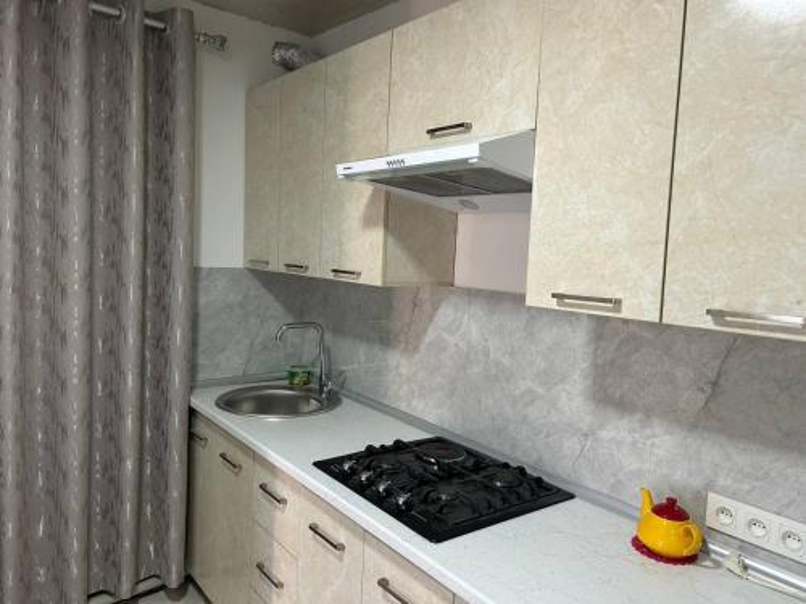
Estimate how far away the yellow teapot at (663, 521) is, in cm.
126.4
